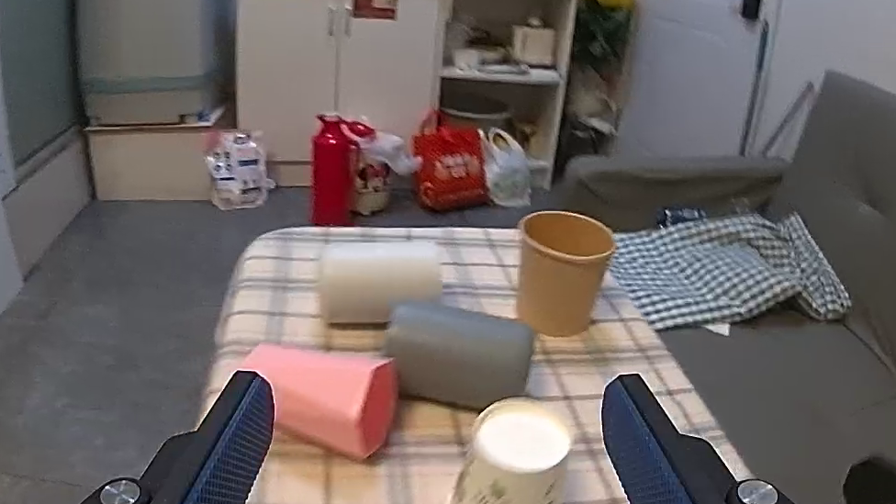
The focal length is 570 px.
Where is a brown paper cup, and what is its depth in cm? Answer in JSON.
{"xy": [546, 284], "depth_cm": 48.1}
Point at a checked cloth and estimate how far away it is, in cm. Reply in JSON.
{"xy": [704, 271], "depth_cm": 97.2}
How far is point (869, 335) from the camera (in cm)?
82.6
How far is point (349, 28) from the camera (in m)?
1.818
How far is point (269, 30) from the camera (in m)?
1.781
